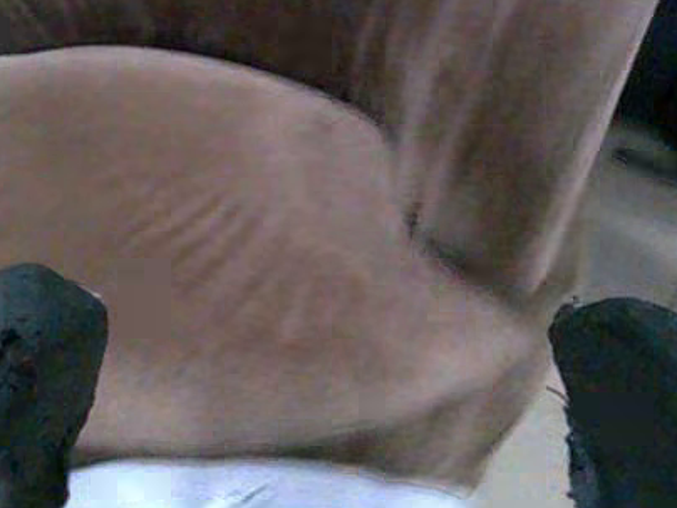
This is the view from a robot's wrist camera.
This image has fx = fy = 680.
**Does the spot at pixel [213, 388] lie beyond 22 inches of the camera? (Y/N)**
N

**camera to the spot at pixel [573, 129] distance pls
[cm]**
40.8

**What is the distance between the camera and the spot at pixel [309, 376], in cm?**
40.7

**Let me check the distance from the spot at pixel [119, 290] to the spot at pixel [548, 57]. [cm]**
29.3

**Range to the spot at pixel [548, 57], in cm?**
40.1

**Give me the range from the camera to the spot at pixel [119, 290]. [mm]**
419

